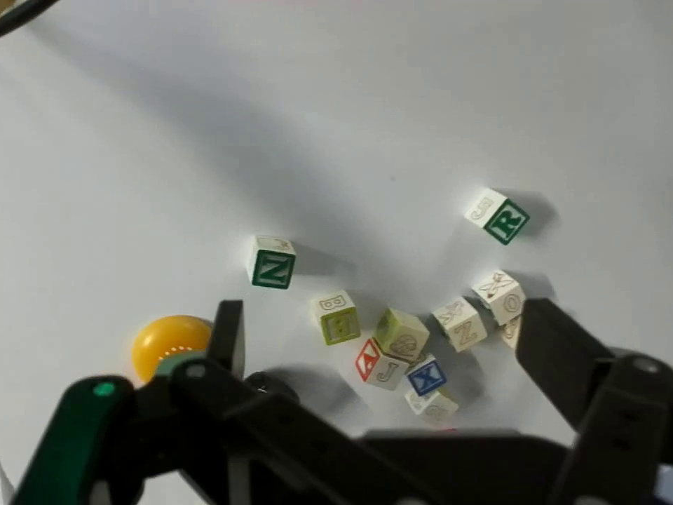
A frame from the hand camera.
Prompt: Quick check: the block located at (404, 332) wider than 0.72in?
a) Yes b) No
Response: a)

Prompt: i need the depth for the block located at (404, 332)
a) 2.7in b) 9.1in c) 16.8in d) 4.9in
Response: c)

